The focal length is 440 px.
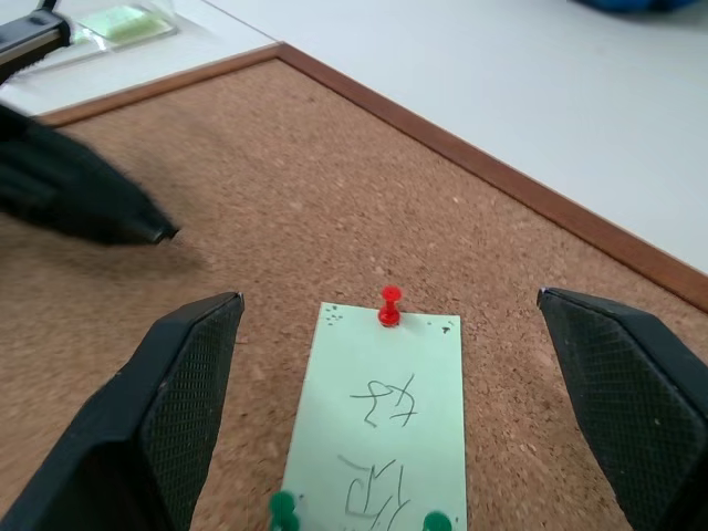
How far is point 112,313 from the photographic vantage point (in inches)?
6.22

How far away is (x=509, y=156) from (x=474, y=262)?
0.087 metres

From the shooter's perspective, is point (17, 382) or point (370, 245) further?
point (370, 245)

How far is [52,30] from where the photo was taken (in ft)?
0.510

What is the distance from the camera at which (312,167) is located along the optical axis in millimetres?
219

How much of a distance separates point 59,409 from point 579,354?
5.75 inches

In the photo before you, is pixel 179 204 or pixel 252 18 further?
pixel 252 18

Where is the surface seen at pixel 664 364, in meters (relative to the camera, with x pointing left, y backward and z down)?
(-0.048, -0.064, 0.015)

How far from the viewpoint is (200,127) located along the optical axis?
244mm

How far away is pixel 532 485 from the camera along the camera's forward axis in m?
0.119

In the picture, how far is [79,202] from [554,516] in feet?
0.549

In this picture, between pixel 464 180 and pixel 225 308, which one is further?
pixel 464 180

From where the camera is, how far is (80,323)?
15.5cm

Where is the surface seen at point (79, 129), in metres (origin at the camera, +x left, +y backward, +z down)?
(0.150, -0.242, -0.076)

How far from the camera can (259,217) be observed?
0.193 meters

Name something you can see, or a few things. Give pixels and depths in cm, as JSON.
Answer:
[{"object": "red pin", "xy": [391, 308], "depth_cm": 15.0}]

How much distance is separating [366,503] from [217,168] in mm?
167

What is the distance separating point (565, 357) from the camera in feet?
0.298
